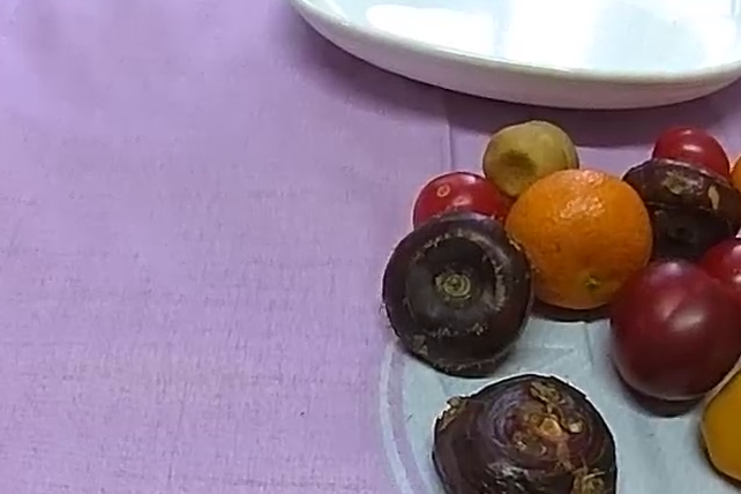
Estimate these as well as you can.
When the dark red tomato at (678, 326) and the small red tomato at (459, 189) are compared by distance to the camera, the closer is the dark red tomato.
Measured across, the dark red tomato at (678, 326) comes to 1.5 in.
